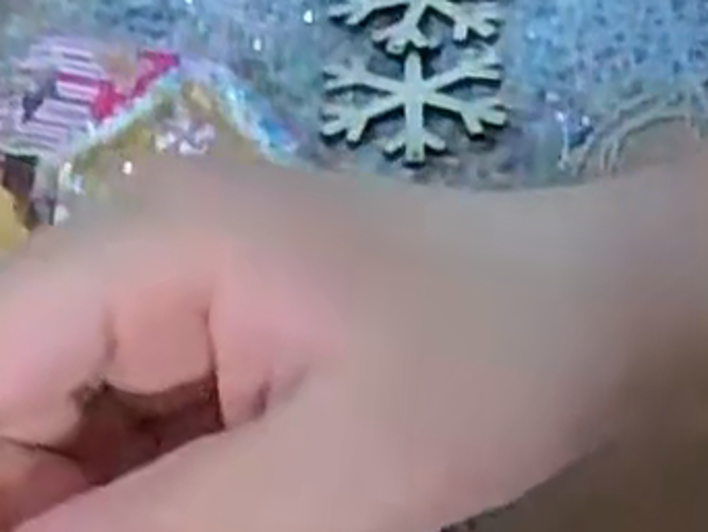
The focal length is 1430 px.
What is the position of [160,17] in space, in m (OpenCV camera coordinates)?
(-0.061, -0.079, 0.461)

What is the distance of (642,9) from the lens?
429 millimetres

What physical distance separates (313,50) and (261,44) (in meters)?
0.017

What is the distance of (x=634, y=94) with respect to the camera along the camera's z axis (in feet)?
1.352

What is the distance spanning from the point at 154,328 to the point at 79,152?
15.6 centimetres

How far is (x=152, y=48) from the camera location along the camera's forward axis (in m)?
0.450

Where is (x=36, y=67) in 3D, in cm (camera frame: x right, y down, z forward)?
(-9.3, -5.9, 43.3)

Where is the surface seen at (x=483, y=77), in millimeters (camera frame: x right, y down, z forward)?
(38, -55, 416)

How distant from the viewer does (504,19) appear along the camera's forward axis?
429 millimetres

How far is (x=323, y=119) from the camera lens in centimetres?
41.2

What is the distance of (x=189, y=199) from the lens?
0.207 m

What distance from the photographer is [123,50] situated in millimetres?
441

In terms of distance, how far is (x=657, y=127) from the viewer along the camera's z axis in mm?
407

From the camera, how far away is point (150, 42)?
17.79 inches

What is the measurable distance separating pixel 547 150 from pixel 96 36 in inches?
5.78
